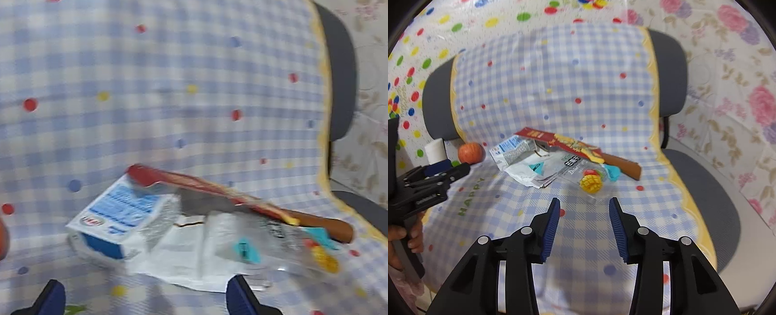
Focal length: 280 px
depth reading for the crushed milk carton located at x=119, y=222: 23.0 centimeters.
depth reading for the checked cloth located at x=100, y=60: 24.7 centimeters.
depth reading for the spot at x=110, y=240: 20.6 centimeters.
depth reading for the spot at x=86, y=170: 27.3 centimeters.
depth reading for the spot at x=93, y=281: 20.9 centimeters.
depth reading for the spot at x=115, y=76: 26.0 centimeters.
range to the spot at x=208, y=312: 19.5 centimeters.
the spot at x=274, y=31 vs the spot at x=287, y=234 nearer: The spot at x=287, y=234.
